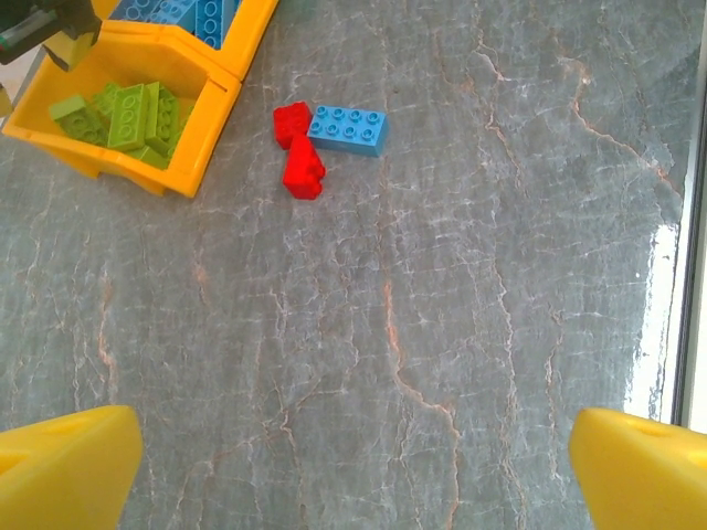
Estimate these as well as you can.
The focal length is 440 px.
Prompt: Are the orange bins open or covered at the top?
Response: The orange bins are open at the top.

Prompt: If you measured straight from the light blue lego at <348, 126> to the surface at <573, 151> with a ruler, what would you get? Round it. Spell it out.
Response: eighteen centimetres

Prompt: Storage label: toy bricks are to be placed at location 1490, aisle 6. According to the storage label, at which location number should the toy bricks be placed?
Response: The toy bricks should be placed at location 1490.

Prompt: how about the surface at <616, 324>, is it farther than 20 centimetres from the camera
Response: yep

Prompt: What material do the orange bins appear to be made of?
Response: Moulded plastic

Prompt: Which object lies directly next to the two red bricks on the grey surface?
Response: A blue studded brick lies directly next to the two red bricks.

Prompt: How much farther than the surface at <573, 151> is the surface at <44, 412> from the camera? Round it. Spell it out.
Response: five centimetres

